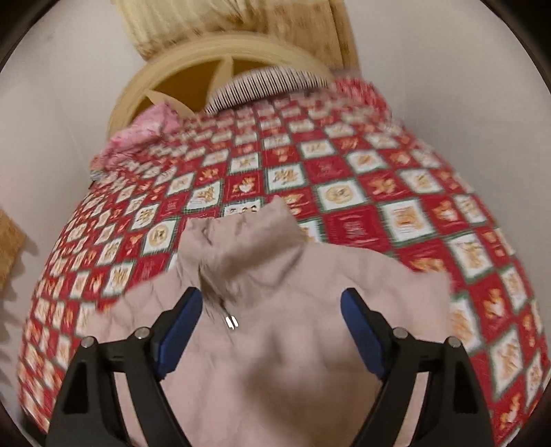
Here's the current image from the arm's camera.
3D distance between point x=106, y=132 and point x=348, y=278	191.0 cm
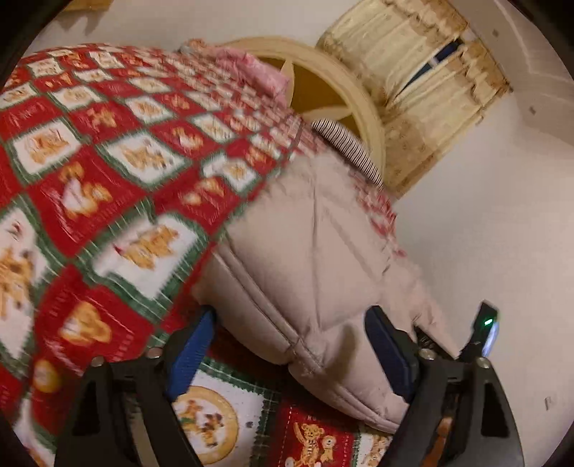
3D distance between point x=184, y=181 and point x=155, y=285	13.4 cm
